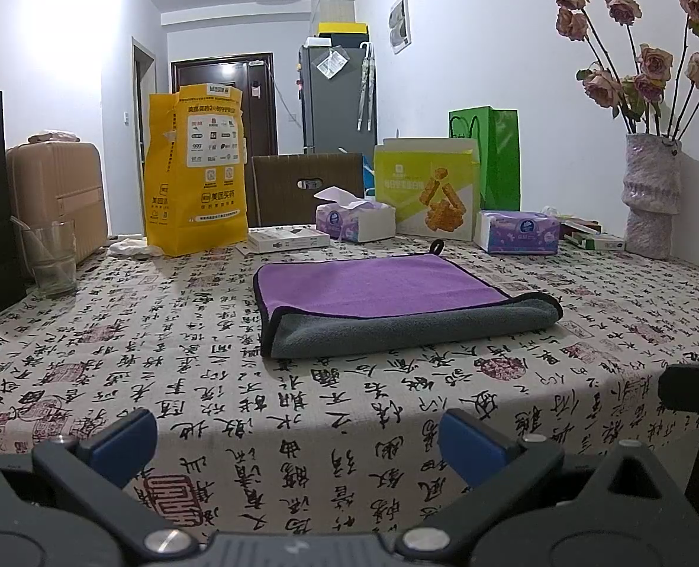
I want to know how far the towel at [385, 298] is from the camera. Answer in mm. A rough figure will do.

510mm

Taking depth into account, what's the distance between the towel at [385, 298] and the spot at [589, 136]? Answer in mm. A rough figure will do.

932mm

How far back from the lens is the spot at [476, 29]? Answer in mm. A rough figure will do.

1560mm

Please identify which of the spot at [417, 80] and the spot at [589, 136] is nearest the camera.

the spot at [589, 136]

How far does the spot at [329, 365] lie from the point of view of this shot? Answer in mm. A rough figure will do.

361mm

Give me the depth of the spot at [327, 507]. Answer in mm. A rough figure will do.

297mm

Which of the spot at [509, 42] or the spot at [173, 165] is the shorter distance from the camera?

the spot at [173, 165]

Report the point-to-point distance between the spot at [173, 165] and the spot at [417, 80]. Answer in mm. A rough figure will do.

2041mm

